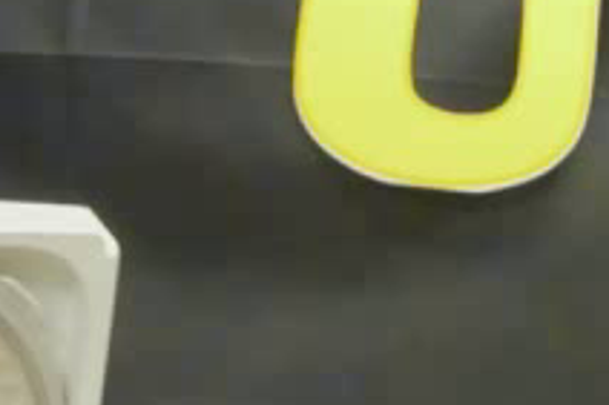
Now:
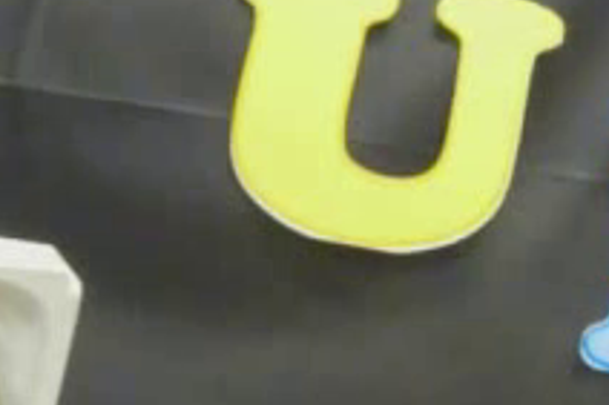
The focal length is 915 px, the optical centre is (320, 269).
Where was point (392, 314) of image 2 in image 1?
[479, 257]
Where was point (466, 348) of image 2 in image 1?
[560, 289]
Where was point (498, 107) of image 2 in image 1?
[569, 34]
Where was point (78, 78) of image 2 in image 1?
[133, 41]
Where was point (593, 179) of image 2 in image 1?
out of view
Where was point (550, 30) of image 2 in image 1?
out of view
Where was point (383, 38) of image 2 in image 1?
out of view
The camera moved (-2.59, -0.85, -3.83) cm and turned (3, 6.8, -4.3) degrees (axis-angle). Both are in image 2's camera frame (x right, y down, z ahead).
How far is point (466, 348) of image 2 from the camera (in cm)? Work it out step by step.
Same point in image 1: (560, 289)
Lens distortion: too large to triangulate
Depth ≈ 97.5 cm
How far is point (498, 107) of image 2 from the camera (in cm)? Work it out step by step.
Same point in image 1: (569, 34)
Lens distortion: too large to triangulate
Depth ≈ 96.6 cm
